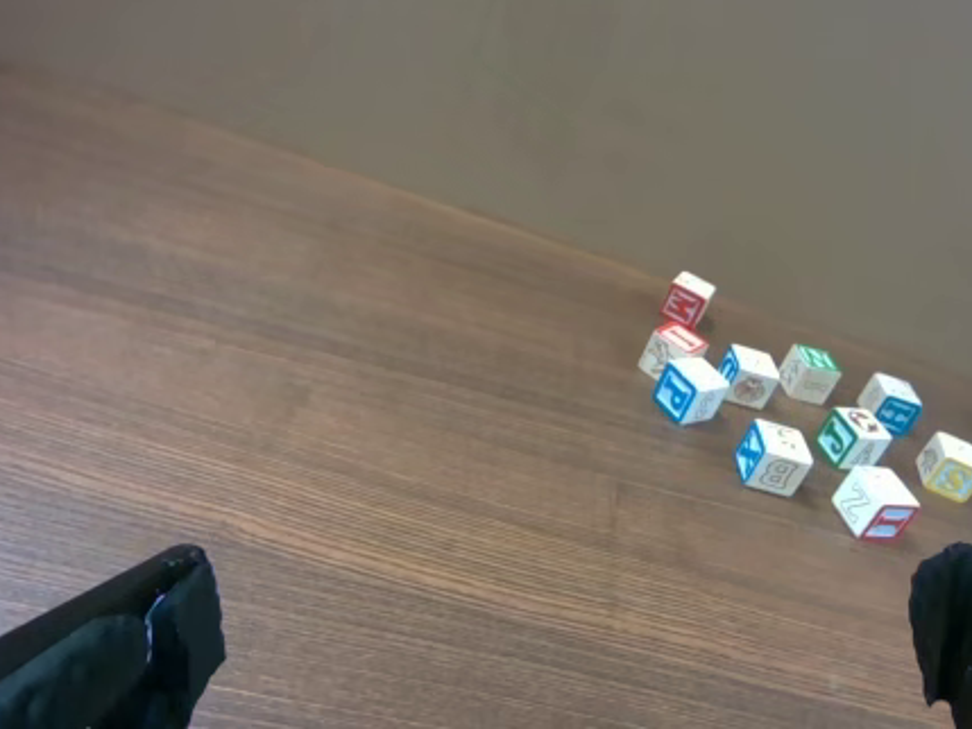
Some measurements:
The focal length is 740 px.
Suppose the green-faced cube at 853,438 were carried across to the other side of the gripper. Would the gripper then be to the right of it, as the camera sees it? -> Yes.
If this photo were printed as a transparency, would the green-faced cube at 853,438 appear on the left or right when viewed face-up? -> Right.
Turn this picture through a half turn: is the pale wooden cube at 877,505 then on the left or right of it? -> Left.
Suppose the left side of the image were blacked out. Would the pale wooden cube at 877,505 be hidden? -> No.
